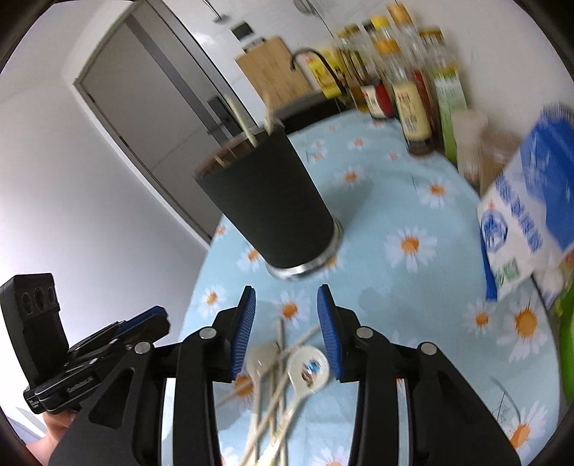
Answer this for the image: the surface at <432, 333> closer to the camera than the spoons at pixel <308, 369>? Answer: Yep.
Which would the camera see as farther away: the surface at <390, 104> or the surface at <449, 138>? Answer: The surface at <390, 104> is farther.
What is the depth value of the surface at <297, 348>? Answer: Somewhere near 20.1 centimeters.
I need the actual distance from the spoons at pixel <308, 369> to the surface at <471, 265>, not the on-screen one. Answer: About 18.9 centimeters, straight-line.
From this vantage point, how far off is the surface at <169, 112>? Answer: Somewhere near 104.9 centimeters.
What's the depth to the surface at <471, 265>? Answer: Roughly 15.6 centimeters from the viewpoint.
